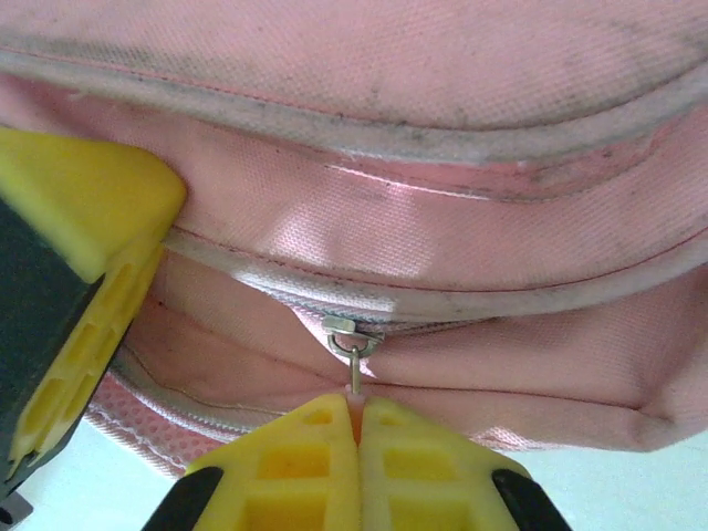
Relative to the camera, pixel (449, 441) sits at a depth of 7.2 cm.
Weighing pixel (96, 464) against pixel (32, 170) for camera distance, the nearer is pixel (32, 170).
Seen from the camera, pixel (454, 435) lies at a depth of 7.4 cm.
